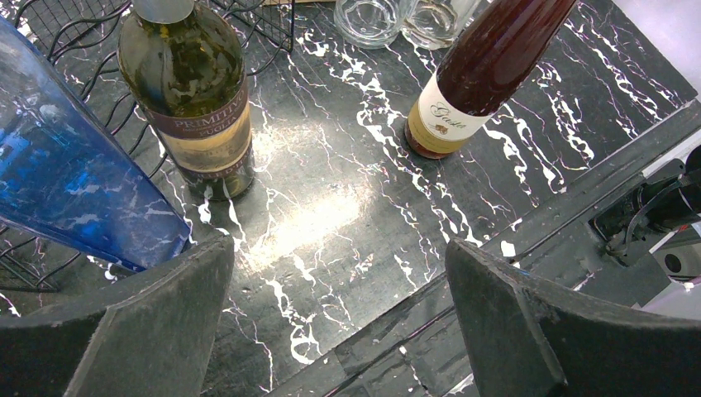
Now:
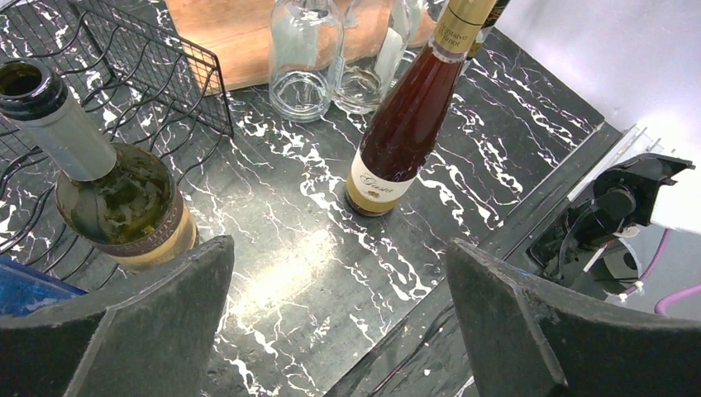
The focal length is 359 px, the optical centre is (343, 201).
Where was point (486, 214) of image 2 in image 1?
[551, 176]
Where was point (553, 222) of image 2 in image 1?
[623, 195]
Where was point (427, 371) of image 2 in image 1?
hidden
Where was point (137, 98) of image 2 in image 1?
out of view
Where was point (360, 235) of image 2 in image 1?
[415, 175]
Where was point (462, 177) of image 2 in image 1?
[530, 133]
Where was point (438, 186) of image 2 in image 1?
[503, 138]
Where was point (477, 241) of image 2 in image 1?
[536, 203]
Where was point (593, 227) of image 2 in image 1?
[671, 207]
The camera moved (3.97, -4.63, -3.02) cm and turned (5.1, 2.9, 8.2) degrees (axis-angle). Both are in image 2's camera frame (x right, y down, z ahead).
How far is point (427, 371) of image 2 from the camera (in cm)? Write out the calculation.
In image 1: hidden, so can't triangulate
Depth by eye: about 41.2 cm
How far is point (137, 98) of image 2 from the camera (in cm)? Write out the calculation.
In image 1: out of view, so can't triangulate
Depth by eye: about 49.9 cm
